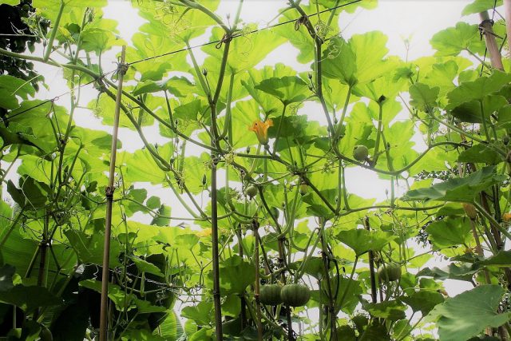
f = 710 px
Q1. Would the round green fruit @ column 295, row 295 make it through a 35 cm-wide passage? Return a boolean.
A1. true

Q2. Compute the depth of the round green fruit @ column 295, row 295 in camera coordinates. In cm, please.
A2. Approximately 333 cm.

